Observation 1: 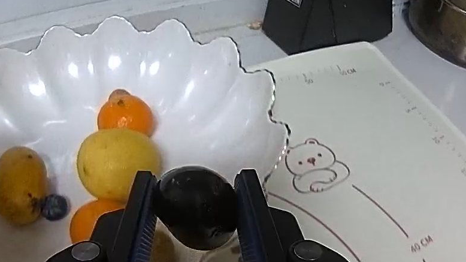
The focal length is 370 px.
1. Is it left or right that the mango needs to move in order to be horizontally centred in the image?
right
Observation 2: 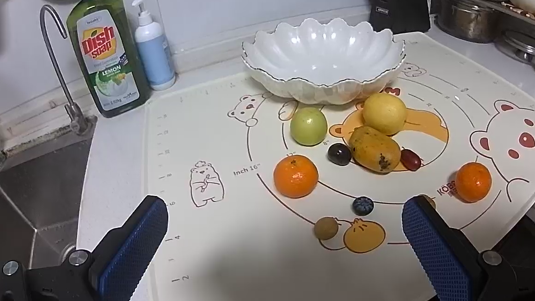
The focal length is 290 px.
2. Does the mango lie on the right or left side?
right
